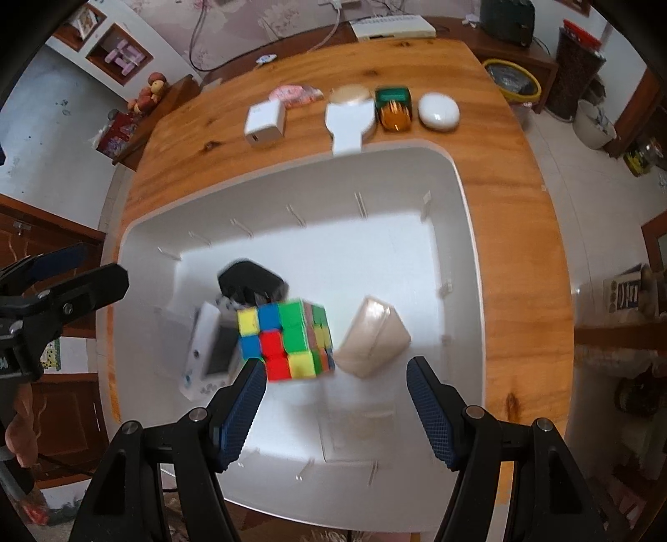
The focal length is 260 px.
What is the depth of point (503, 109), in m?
0.20
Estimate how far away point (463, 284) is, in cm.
14.0
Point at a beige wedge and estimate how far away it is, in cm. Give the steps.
Pixel: (373, 338)
Edge pixels: (355, 376), (394, 308)
Size in pixels = √((394 − 355)² + (376 − 308)²) = 78 px
Physical size ≈ 5.8 cm
Distance = focal length × physical size ÷ size in pixels = 260 × 5.8 ÷ 78 = 19.3 cm
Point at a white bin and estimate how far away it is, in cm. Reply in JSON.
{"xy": [467, 233], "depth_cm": 12.3}
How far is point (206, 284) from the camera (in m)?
0.26
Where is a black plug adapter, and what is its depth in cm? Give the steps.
Pixel: (252, 283)
Edge pixels: (242, 305), (262, 266)
Size in pixels = √((262 − 242)² + (305 − 266)²) = 44 px
Physical size ≈ 3.8 cm
Distance = focal length × physical size ÷ size in pixels = 260 × 3.8 ÷ 44 = 22.5 cm
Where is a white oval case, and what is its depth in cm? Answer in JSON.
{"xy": [439, 112], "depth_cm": 20.0}
